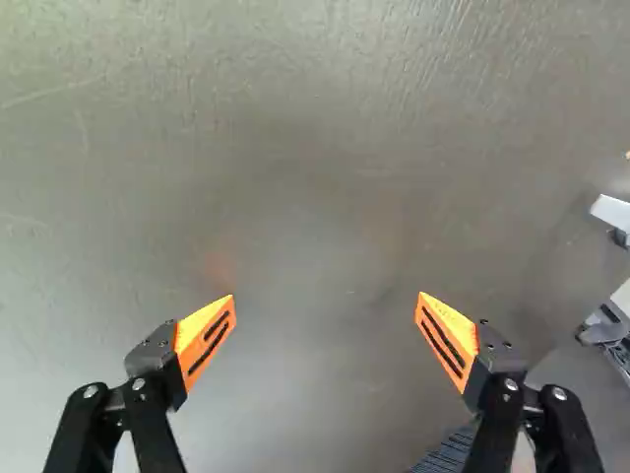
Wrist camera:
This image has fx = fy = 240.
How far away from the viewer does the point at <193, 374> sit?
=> 5.0 inches
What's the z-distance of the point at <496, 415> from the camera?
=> 3.6 inches
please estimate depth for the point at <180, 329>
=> 5.2 inches
